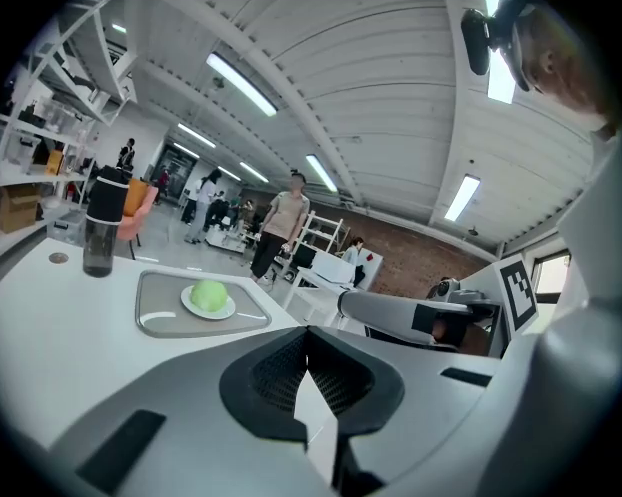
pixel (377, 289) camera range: 136.3 inches
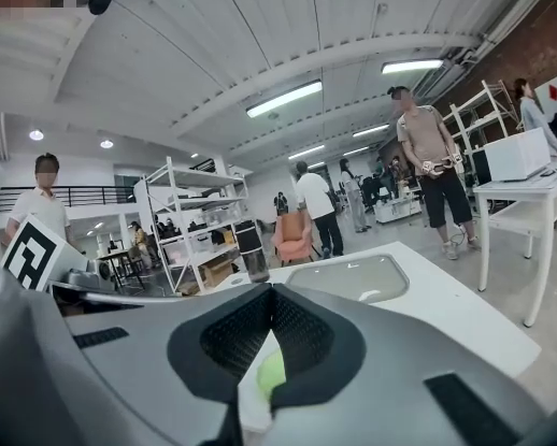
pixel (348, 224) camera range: 166.6 inches
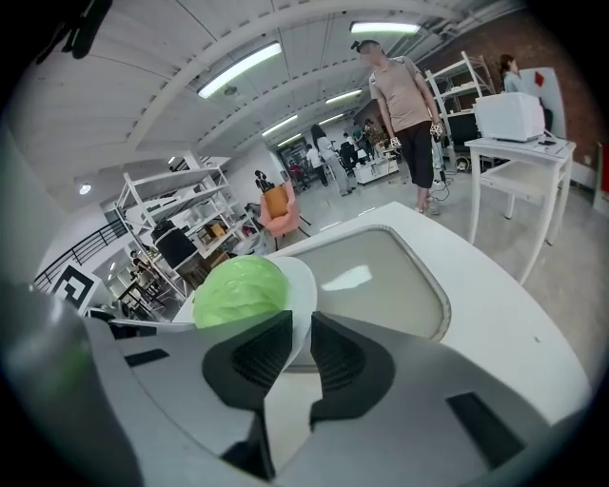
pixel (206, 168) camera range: 89.1 inches
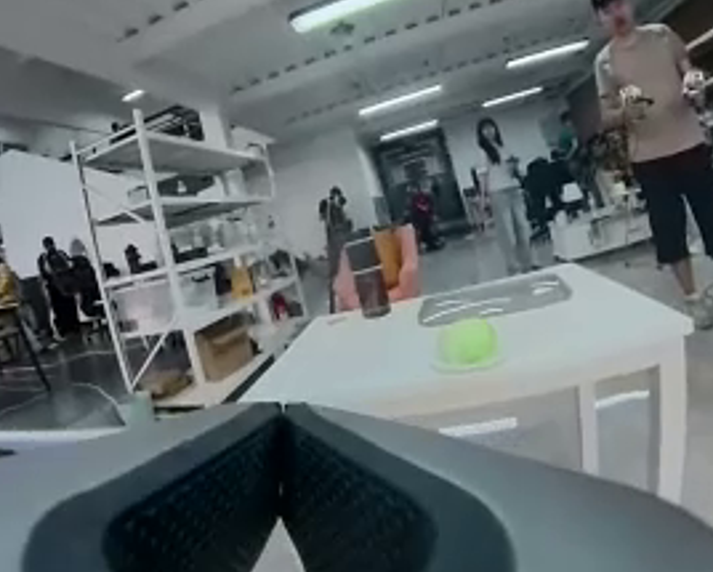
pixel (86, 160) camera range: 82.8 inches
